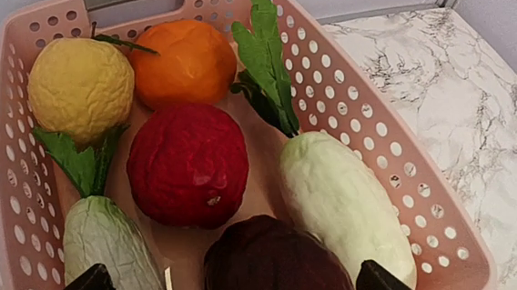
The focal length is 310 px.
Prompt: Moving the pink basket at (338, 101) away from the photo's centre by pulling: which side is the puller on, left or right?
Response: Right

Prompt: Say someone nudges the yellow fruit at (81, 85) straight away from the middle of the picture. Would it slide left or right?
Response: Left

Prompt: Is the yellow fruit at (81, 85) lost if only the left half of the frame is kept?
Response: No

